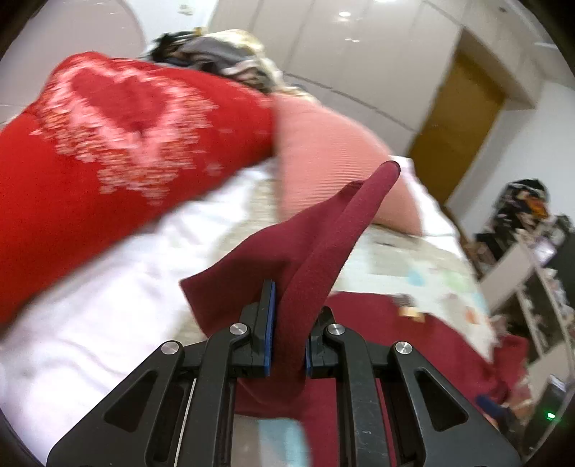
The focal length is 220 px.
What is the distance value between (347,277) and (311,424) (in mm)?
246

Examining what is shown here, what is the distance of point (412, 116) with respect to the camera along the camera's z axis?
5.137ft

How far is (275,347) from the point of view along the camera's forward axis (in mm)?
82

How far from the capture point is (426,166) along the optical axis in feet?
7.908

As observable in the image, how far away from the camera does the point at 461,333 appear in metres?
0.332

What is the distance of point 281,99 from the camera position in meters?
0.527

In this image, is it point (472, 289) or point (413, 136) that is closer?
point (472, 289)

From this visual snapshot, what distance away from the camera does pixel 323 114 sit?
48.4 centimetres

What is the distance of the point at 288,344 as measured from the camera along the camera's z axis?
0.079 meters

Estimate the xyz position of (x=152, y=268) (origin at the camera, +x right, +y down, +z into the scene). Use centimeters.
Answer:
(-17.4, 4.3, 25.3)

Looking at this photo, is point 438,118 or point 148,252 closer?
point 148,252

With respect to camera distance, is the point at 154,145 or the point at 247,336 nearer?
the point at 247,336

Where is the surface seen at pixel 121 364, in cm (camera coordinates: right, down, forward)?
(-17.2, 13.5, 15.6)

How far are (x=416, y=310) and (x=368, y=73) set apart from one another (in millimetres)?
1919

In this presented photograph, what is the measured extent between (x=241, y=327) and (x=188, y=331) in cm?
17.8

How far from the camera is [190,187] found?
0.336m

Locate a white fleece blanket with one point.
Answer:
[107,287]

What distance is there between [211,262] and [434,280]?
48.7 centimetres
